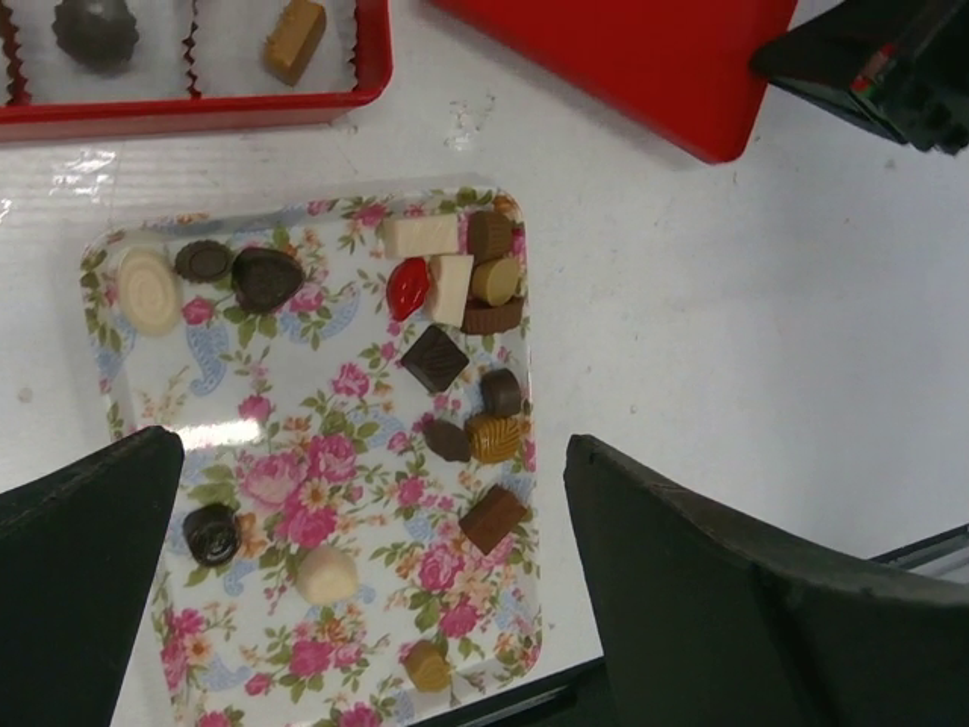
Input: For someone facing the lens head-on, which arm, left or right, could reach the tan chocolate located at [299, 31] without crossing their body?
Output: Right.
Input: Which side edge of the image is the red box located at [23, 121] not close to, right or left?
Output: Right.
